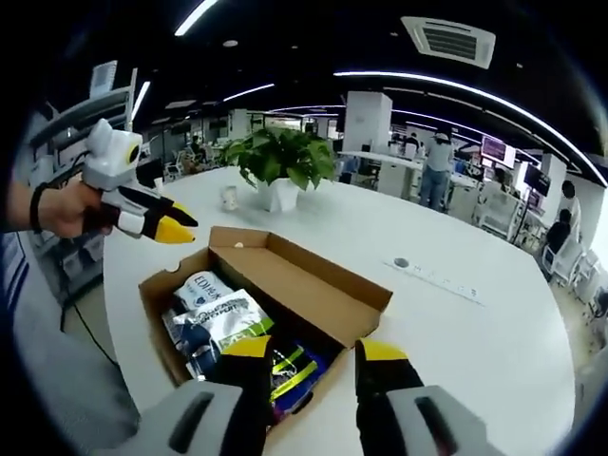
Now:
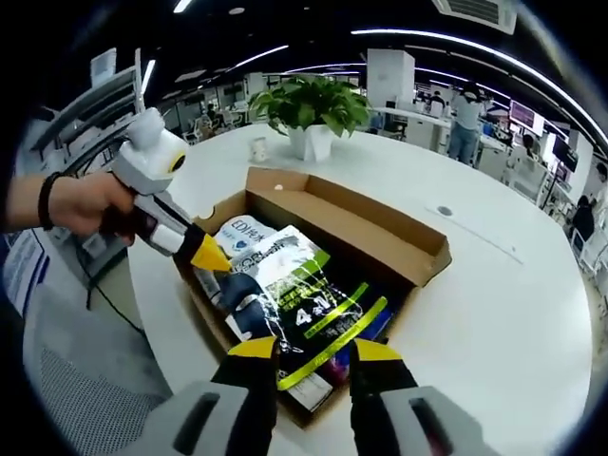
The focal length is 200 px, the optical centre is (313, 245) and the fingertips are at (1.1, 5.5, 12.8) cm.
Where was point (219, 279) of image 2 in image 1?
[181, 330]
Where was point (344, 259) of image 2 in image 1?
[285, 325]
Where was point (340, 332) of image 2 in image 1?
[277, 385]
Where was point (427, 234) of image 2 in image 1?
[374, 291]
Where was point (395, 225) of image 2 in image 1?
[345, 283]
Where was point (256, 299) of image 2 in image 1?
[209, 350]
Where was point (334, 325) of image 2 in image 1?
[272, 379]
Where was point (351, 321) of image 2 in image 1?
[287, 377]
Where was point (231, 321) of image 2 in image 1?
[189, 366]
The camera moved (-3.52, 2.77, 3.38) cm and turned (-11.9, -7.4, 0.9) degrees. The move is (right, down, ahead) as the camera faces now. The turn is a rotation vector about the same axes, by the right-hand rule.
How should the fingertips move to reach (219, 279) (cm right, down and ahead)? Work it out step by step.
Match in image 1: (181, 330)
Lens distortion: too large to triangulate
Estimated depth ~ 20.5 cm
Right of the camera ~ -10.5 cm
Down from the camera ~ 3.8 cm
From the fingertips = (right, down, depth) - fingertips = (-10.5, 3.8, 20.5) - (1.1, 5.5, 12.8) = (-11.6, -1.7, 7.7) cm
Between the fingers? no
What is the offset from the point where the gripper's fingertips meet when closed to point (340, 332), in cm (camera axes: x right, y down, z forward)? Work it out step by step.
Match in image 1: (277, 385)
Lens distortion: too large to triangulate
Estimated depth ~ 15.7 cm
Right of the camera ~ 2.3 cm
Down from the camera ~ 7.4 cm
From the fingertips = (right, down, depth) - fingertips = (2.3, 7.4, 15.7) - (1.1, 5.5, 12.8) = (1.2, 1.9, 2.9) cm
Between the fingers? no
